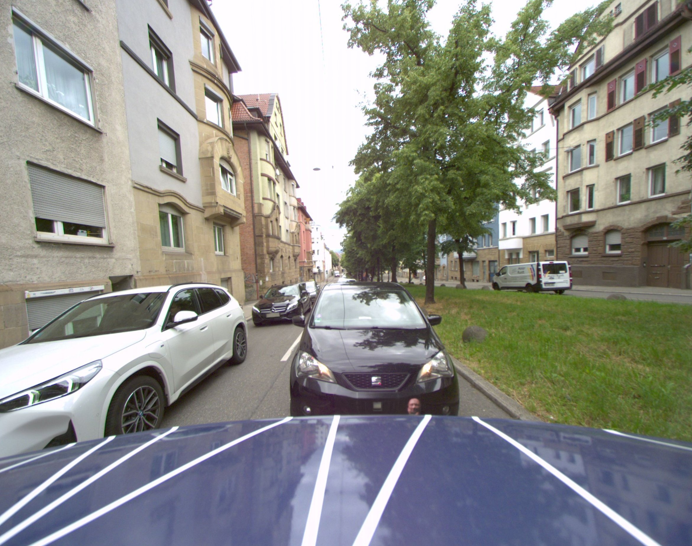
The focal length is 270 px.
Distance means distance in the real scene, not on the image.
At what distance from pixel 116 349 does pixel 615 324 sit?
370 inches

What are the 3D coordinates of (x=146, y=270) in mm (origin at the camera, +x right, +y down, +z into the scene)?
(-6783, -83, 8882)

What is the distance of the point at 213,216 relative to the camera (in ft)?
42.1

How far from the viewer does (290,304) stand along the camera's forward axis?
940 centimetres

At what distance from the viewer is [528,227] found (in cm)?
2737

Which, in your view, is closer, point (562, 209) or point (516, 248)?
point (562, 209)

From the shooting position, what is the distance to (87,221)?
23.0ft

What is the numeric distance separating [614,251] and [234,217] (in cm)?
2562

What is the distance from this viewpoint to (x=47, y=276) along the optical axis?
5.80 m

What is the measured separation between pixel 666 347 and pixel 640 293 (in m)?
15.4

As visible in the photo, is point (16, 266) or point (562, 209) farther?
point (562, 209)

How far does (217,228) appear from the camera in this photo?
48.5 feet

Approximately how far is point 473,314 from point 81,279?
11.2 m

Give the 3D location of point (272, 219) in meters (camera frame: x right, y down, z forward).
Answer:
(-6.51, -4.59, 23.40)

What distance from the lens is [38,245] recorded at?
5.78 meters

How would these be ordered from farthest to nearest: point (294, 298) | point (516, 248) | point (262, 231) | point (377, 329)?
point (516, 248)
point (262, 231)
point (294, 298)
point (377, 329)

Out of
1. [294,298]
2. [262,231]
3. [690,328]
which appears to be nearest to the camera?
[690,328]

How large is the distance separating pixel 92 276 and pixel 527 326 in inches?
423

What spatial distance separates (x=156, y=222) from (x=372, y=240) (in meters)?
11.1

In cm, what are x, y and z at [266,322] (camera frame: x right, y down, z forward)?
(-281, 173, 917)

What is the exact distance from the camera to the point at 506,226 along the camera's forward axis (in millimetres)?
30040

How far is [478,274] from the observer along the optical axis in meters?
38.4

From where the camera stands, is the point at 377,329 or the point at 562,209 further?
the point at 562,209
